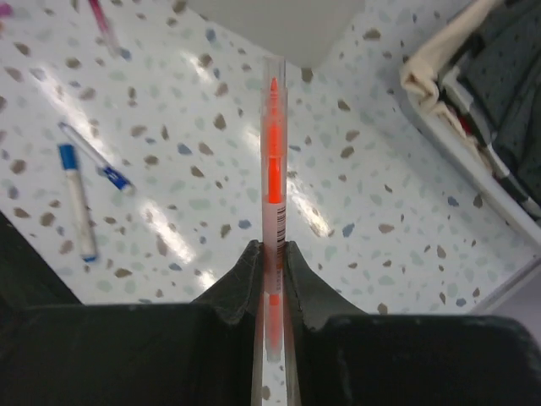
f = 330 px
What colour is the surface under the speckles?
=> The speckled surface is white or very pale grey.
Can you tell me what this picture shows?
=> A dark two-fingered gripper is holding a slim, clear and orange pen-like object above a speckled surface.
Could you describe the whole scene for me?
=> The view looks down past a pair of dark gripper fingers onto a pale surface covered in grey and brown speckles, with bright reflections on it. A few pens or markers lie loose on the left, while a light-coloured container holding dark fabric-like material sits at the upper right. A slender see-through and orange item is held upright in the frame between the fingers.
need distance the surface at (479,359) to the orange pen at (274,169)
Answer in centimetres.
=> 9.7 centimeters.
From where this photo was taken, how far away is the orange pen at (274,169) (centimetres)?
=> 12.1 centimeters.
